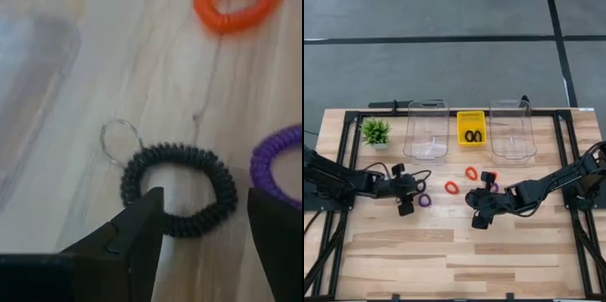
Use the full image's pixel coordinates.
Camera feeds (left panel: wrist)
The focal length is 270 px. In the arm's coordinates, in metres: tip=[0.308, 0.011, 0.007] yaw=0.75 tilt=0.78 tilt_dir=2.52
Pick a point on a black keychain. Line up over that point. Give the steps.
Black keychain: at (179, 189)
Where the gripper would land: (213, 211)
Gap right in the image ≈ -0.017 m
Gap up in the image ≈ 0.013 m
Image right, in the arm's axes = (cos(yaw), sin(yaw)) = (cos(0.75), sin(0.75)) = (0.732, 0.682)
Image up, in the arm's axes = (-sin(yaw), cos(yaw)) = (-0.682, 0.732)
Move = gap right × image right + gap up × image up = -0.017 × (0.732, 0.682) + 0.013 × (-0.682, 0.732) = (-0.021, -0.002) m
Target = tip + move = (0.308, 0.011) + (-0.021, -0.002) = (0.287, 0.009) m
Length of the move = √((-0.021)² + (-0.002)²) = 0.021 m
Lined up before the move (within 0.02 m)? 0.021 ≥ 0.02, so no
